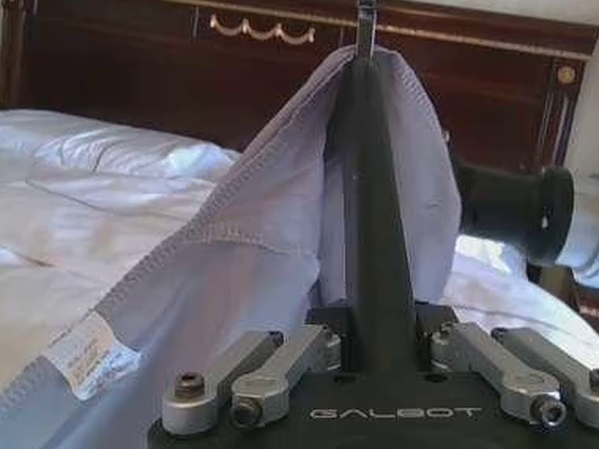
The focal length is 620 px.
How far into the scene is point (309,2), counting from the camera? Around 6.1 feet.
distance from point (579,136) to point (82,204)? Estimated: 4.4 feet.
Looking at this photo, what's the depth of point (579,136)? Maybe 5.6 feet.
